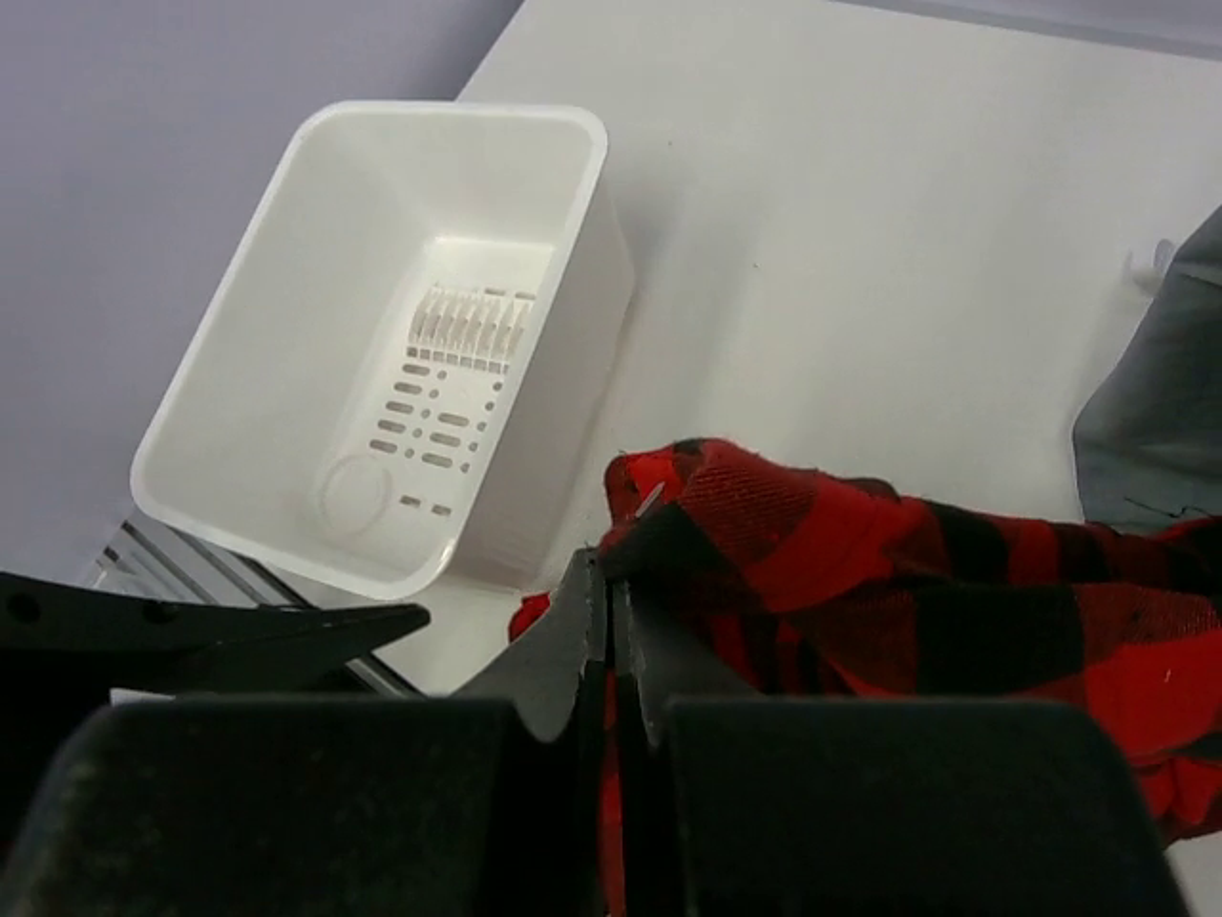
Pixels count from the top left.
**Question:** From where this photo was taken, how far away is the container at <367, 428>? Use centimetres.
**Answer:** 65.0 cm.

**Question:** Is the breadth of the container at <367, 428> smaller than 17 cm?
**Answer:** No.

